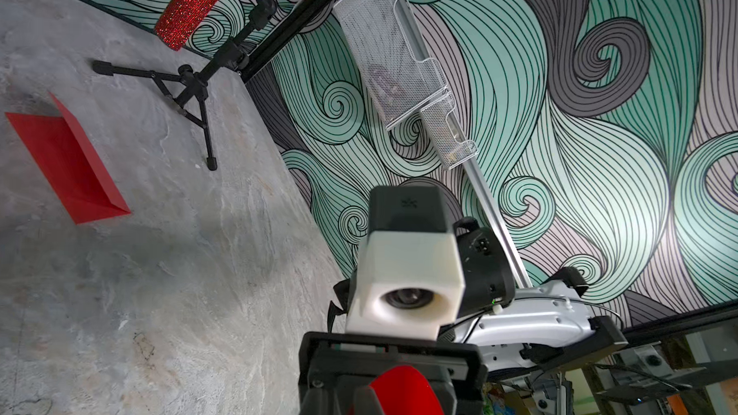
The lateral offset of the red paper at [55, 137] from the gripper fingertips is 31.6 centimeters to the left.
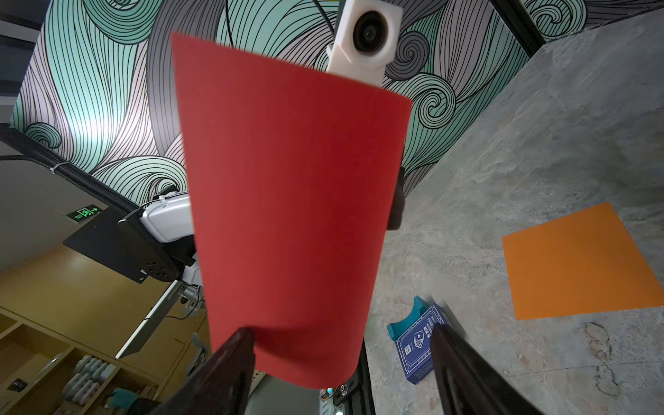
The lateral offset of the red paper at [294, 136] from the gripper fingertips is 1.3 centimeters to the left.
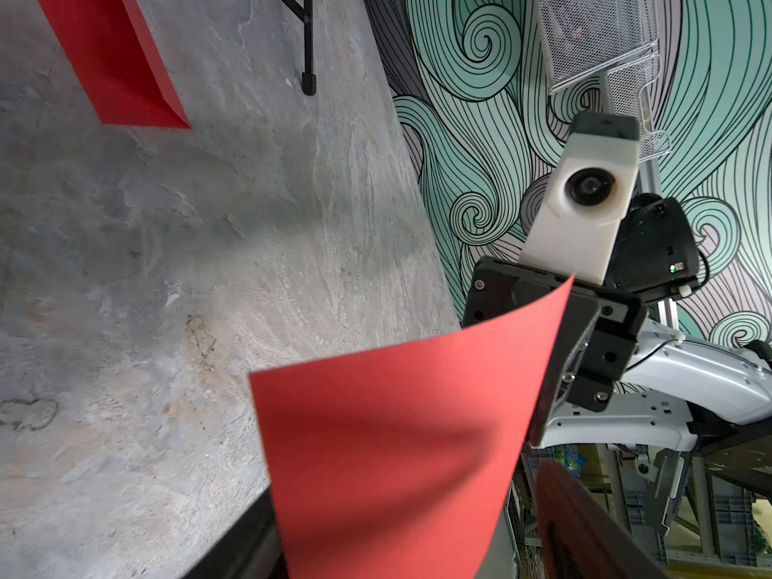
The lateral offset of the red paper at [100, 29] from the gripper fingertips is 21.4 centimeters to the left.
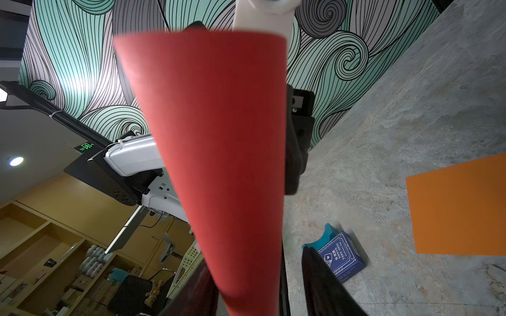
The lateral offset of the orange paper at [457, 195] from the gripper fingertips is 25.7 centimeters to the right.
